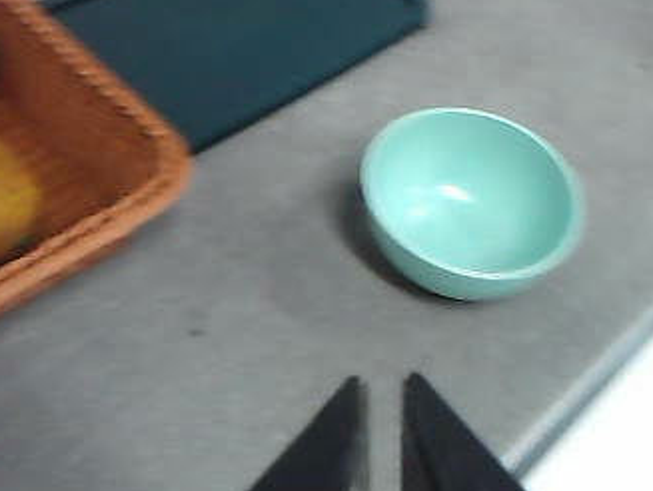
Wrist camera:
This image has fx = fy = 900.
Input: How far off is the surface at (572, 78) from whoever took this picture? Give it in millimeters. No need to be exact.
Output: It's about 635mm away.
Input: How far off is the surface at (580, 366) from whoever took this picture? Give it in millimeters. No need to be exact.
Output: It's about 492mm away.
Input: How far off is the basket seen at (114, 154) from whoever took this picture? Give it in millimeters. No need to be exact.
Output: It's about 491mm away.
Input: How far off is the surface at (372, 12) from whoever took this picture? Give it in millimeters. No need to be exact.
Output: It's about 648mm away.
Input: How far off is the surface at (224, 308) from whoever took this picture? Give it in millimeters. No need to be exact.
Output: It's about 490mm away.
